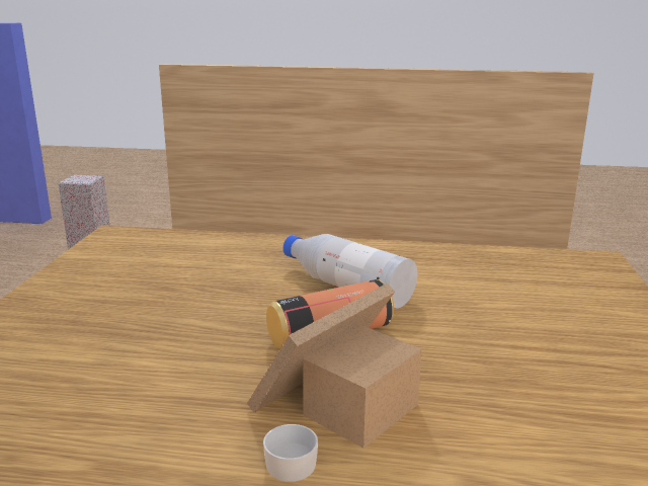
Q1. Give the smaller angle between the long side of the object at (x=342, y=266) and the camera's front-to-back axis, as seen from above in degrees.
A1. 49 degrees.

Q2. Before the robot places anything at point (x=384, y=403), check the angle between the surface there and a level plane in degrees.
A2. 90 degrees.

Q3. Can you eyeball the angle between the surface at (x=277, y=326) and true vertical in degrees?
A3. 1 degree.

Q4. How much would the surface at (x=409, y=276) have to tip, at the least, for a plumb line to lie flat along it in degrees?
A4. 0 degrees.

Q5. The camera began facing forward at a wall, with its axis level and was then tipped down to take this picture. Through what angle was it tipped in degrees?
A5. 21 degrees.

